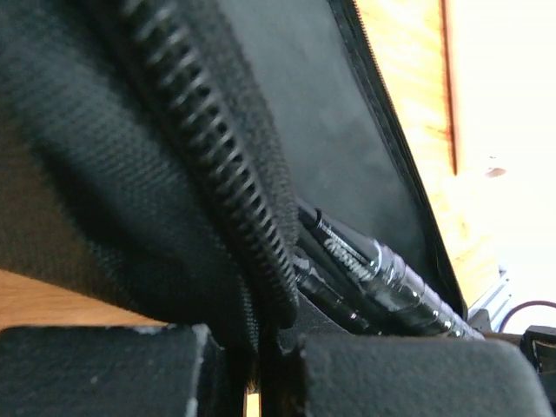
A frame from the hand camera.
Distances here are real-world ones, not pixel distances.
straight-line distance point column 375, row 37 to point column 452, row 254 - 29.8 cm.
point column 528, row 142 distance from viewpoint - 69.3 cm.
point column 213, row 295 z-depth - 7.2 cm.
distance from camera to point column 120, row 320 - 17.0 cm.
depth at point column 452, row 254 - 51.9 cm.
Euclidean distance point column 528, row 142 to point column 213, row 295 - 78.5 cm.
